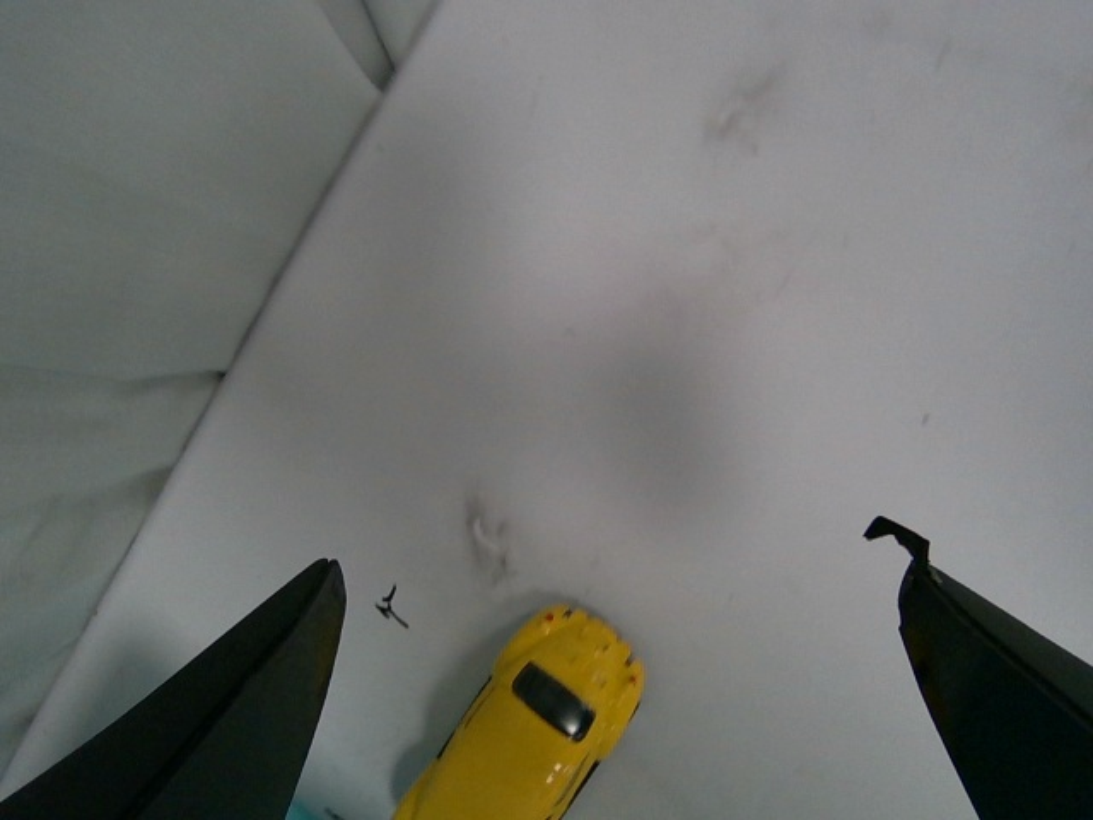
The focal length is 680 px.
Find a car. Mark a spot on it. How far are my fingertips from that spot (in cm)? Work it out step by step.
Where the fingertips would meet: at (605, 563), depth ≈ 10.2 cm
Car: at (559, 699), depth ≈ 20.3 cm
Forward = object depth - fingertip depth = 20.3 - 10.2 = 10.1 cm
Right of the fingertips ≈ -0.5 cm
Down from the fingertips ≈ 6.2 cm
Straight-line distance = √(forward² + right² + down²) = √(10.1² + (-0.5)² + 6.2²) = 11.9 cm
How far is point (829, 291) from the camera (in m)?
0.227
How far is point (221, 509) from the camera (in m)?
0.277
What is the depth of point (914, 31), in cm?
22.7
